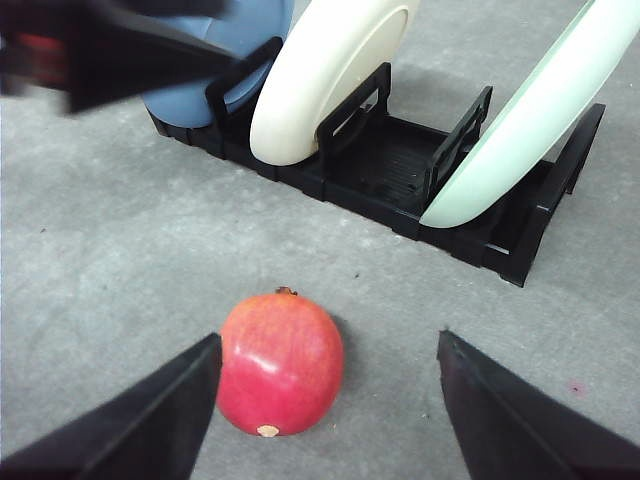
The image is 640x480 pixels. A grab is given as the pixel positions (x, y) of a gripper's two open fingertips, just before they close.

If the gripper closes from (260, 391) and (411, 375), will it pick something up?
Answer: No

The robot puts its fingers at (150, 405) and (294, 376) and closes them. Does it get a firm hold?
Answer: No

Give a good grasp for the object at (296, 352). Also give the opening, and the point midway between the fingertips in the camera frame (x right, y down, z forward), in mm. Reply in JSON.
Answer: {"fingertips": [[216, 357], [353, 342]], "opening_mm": 83, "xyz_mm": [-27, 66, 269]}

